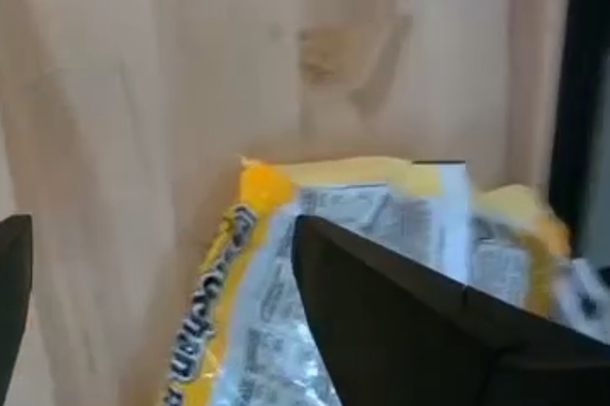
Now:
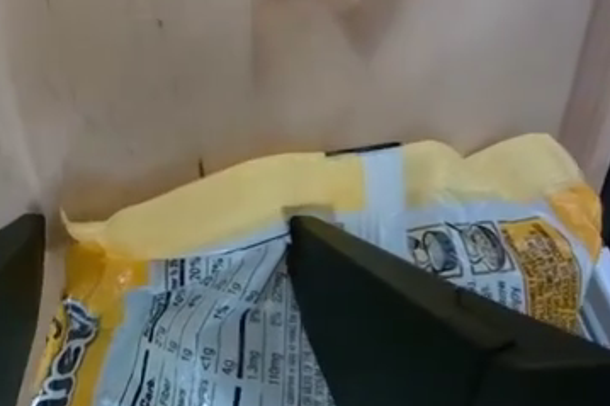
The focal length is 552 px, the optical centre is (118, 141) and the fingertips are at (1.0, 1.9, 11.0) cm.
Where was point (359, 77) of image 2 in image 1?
[368, 135]
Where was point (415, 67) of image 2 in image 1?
[403, 129]
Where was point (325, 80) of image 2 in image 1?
[346, 137]
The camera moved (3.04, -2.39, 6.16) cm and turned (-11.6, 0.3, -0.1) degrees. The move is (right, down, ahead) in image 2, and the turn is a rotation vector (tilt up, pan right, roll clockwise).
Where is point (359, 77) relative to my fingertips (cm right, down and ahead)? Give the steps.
In image 1: (368, 135)
Lens distortion: small
Without the rotation = (368, 135) rotated by (11.6, -0.3, 0.1) degrees = (370, 22)
Shift in y = 22 - 77 = -55 px
Pixels from centre = 22 - 141 = -119 px
Depth = (focal length × move down - pixels from centre × move ahead) / shift = (552 × (-2.39) - (-119) × 6.16) / (-55) = (-1319.28 - (-733.04)) / (-55) = -586.24 / (-55) = 10.7 cm
Right of the camera = (x - centre x) × depth / focal length = (359 - 118) × 10.7 / 552 = 4.7 cm
Down from the camera = (y - centre y) × depth / focal length = (77 - 141) × 10.7 / 552 = -1.2 cm
Offset = (right, down, depth) - fingertips = (4.7, -1.2, 10.7) - (1.0, 1.9, 11.0) = (3.7, -3.1, -0.3) cm
Between the fingers? no
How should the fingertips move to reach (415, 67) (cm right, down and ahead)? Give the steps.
In image 1: (403, 129)
Lens distortion: small
Without the rotation = (403, 129) rotated by (11.6, -0.3, 0.1) degrees = (407, 16)
Shift in y = 16 - 67 = -51 px
Pixels from centre = 16 - 141 = -125 px
Depth = (focal length × move down - pixels from centre × move ahead) / shift = (552 × (-2.39) - (-125) × 6.16) / (-51) = (-1319.28 - (-770)) / (-51) = -549.28 / (-51) = 10.8 cm
Right of the camera = (x - centre x) × depth / focal length = (415 - 118) × 10.8 / 552 = 5.8 cm
Down from the camera = (y - centre y) × depth / focal length = (67 - 141) × 10.8 / 552 = -1.4 cm
Offset = (right, down, depth) - fingertips = (5.8, -1.4, 10.8) - (1.0, 1.9, 11.0) = (4.8, -3.3, -0.2) cm
Between the fingers? no
